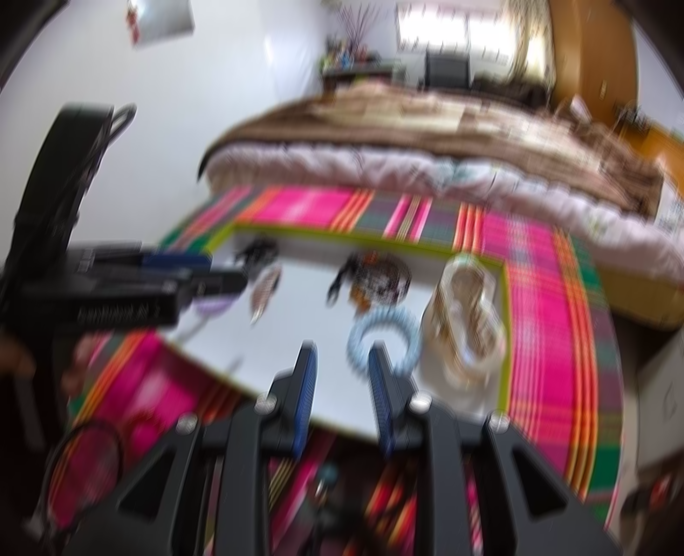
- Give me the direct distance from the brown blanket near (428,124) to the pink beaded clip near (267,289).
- 82.4 cm
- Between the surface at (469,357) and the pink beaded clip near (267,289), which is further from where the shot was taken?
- the pink beaded clip near (267,289)
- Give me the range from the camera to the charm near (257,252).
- 25.1 cm
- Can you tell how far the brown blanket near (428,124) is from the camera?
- 73.0 cm
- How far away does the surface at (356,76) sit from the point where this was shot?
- 191.7 cm
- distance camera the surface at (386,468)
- 12.9 cm
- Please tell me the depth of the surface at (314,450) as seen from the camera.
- 14.3 cm
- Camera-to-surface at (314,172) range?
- 61.9 cm
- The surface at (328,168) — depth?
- 60.2 cm
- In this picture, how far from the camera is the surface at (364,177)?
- 57.1 cm
